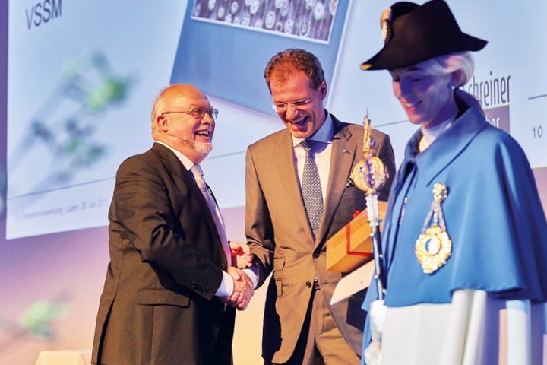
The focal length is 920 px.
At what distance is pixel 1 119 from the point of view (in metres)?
6.32

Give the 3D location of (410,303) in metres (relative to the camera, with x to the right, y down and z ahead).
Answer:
(0.31, 0.27, 2.05)

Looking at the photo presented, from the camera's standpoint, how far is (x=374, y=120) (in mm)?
3979

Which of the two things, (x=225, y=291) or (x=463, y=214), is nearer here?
(x=463, y=214)

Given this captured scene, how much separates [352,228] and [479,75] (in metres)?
1.30

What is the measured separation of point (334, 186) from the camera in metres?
3.07

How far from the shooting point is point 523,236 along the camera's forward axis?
196cm

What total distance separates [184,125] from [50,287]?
293 cm

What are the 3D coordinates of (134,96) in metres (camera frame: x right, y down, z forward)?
(-0.80, -0.50, 5.29)

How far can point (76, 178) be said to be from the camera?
5.65m

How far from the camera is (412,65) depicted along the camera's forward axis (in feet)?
6.96

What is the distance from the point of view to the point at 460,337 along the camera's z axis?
1.93 meters

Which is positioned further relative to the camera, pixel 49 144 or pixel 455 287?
pixel 49 144

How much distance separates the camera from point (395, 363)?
206 cm

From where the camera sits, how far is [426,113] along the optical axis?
7.05ft

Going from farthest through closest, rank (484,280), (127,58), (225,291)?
(127,58)
(225,291)
(484,280)

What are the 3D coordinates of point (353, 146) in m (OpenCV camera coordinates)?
(0.27, -0.12, 3.14)

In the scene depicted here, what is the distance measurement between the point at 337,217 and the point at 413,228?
0.95 meters

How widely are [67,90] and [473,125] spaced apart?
4119 millimetres

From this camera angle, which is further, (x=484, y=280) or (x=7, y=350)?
(x=7, y=350)

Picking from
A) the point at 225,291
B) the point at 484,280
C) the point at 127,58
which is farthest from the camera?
the point at 127,58

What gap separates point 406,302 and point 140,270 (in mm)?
1313

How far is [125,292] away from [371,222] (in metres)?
1.19
